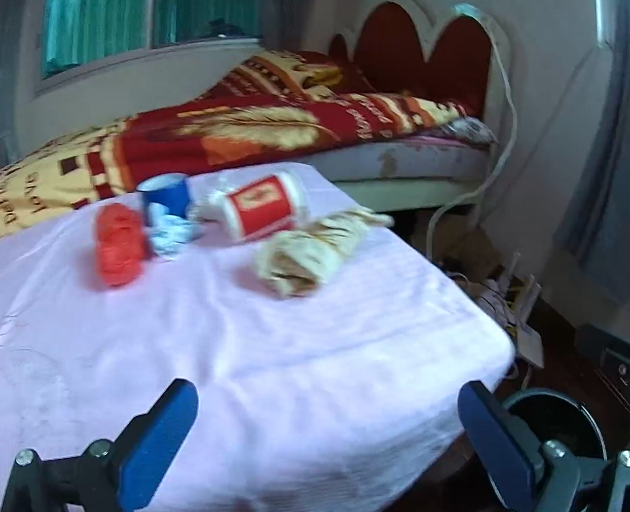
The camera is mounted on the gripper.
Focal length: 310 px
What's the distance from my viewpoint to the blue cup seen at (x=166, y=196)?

35.9 centimeters or so.

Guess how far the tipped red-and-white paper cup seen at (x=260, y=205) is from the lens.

Somewhere near 30.3 centimeters.

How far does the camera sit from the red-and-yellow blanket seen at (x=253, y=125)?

Close to 60.7 centimeters.

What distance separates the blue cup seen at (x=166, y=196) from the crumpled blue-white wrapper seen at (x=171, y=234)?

About 8.3 centimeters, straight-line.

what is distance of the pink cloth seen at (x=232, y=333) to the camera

The camera is 21.3 centimeters from the pink cloth seen at (x=232, y=333).

